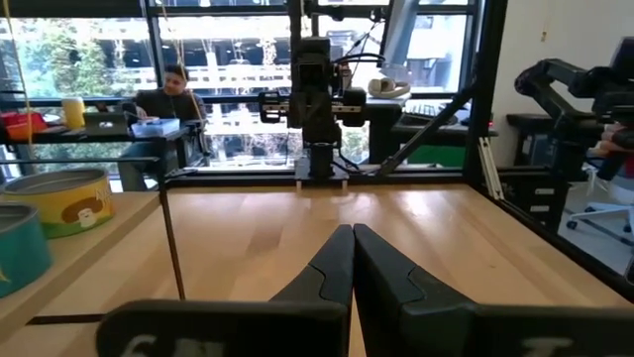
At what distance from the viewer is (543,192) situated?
0.773 metres

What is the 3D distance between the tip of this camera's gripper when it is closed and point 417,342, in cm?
5.8

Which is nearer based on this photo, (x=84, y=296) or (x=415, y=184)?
(x=84, y=296)

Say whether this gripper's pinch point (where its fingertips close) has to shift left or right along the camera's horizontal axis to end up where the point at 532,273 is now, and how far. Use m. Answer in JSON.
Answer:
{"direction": "right", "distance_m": 0.272}

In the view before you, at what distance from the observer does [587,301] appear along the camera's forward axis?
14.49 inches

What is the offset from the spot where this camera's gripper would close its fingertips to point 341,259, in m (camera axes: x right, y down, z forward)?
(-0.005, -0.001, -0.033)

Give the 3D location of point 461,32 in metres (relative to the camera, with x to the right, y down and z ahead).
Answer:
(1.470, -1.557, 3.310)

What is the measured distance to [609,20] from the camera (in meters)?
2.697

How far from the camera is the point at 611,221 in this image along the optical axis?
2.323m

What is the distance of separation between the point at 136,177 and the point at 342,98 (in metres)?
2.535

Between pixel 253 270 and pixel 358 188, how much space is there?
0.369 meters

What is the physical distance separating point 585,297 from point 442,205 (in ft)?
0.963

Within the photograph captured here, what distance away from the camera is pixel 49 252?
18.8cm

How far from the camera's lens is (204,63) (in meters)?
3.202

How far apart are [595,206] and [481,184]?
251.9cm

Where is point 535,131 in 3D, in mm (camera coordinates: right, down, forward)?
(2097, -492, 3090)

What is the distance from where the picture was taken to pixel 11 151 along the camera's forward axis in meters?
1.951

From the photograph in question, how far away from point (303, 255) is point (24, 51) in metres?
4.028

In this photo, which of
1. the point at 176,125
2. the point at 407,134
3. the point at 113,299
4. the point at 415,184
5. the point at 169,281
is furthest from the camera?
the point at 176,125

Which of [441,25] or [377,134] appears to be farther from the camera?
[441,25]

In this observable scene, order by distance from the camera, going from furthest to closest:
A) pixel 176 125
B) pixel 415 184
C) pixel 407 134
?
pixel 176 125
pixel 407 134
pixel 415 184

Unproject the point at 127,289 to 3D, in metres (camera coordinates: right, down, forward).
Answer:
(-0.243, 0.135, 0.400)

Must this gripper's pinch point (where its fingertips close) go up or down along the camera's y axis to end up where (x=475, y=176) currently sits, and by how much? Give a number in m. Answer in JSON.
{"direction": "up", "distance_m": 0.033}

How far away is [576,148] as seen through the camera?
769 millimetres

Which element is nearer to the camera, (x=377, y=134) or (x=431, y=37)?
(x=377, y=134)

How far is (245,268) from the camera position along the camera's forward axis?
444 millimetres

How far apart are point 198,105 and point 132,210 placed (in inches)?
98.99
